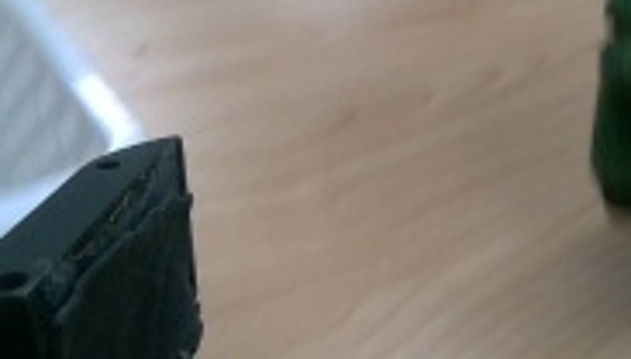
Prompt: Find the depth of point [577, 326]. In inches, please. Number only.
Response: 10.0

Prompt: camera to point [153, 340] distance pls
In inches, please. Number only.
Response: 3.5

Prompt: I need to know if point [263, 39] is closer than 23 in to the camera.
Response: Yes.

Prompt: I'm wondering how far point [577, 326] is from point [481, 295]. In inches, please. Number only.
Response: 1.4

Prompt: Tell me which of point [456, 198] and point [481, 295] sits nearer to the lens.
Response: point [481, 295]

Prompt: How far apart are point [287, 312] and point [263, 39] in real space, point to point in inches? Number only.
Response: 6.8

